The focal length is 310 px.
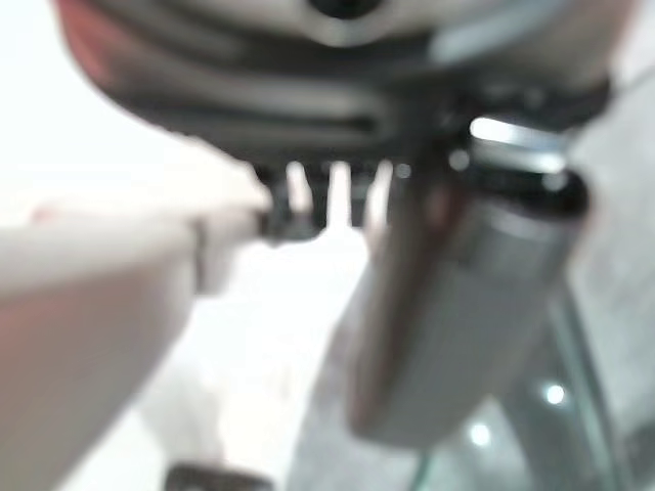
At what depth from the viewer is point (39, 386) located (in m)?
0.089

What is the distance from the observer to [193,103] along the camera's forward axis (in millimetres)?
48

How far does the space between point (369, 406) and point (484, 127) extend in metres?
0.075

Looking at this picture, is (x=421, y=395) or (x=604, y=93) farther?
(x=421, y=395)

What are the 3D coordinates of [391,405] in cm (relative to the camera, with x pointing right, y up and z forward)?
(1.3, -3.9, 8.1)

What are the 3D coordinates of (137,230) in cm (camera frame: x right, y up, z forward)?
(-11.7, 1.5, 17.8)

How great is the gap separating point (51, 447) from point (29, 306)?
0.042 meters

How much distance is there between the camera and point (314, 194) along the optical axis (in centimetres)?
16.4

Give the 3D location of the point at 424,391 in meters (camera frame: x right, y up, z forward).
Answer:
(0.019, -0.031, 0.072)

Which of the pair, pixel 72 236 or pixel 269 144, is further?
pixel 72 236

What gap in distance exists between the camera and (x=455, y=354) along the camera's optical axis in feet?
0.204

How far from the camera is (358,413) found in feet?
0.307

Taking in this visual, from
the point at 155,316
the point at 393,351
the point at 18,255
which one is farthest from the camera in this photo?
the point at 155,316

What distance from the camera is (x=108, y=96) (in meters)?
0.049

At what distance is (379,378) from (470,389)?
0.078 feet

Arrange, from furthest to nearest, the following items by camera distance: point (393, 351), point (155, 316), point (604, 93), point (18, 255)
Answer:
1. point (155, 316)
2. point (18, 255)
3. point (393, 351)
4. point (604, 93)

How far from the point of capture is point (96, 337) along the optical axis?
4.67 inches

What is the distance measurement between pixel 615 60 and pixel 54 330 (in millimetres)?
156

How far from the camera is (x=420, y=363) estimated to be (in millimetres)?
68

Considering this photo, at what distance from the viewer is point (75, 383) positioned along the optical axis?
10.2 centimetres

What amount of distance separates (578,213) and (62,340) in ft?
0.471

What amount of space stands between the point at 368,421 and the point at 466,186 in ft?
0.239

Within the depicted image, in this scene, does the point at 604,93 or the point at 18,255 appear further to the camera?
the point at 18,255
